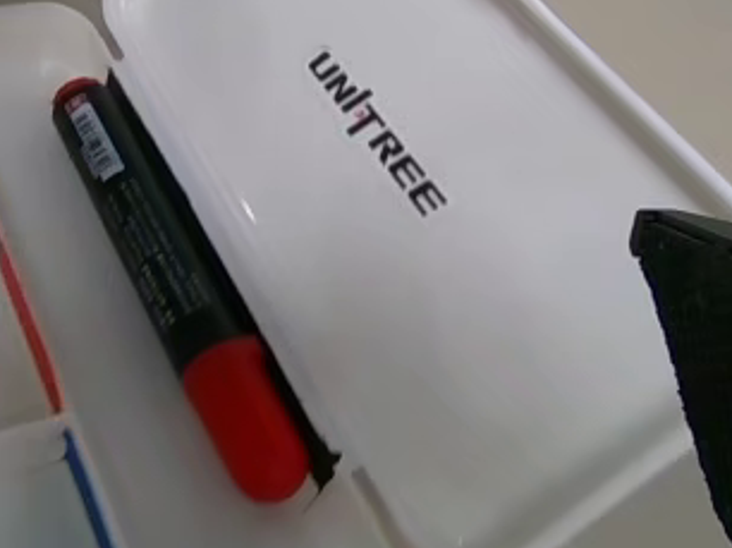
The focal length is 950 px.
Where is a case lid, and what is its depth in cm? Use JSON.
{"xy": [412, 166], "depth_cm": 18.1}
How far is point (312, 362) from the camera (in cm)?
18.8
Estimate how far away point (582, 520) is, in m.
0.14
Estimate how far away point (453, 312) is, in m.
0.17
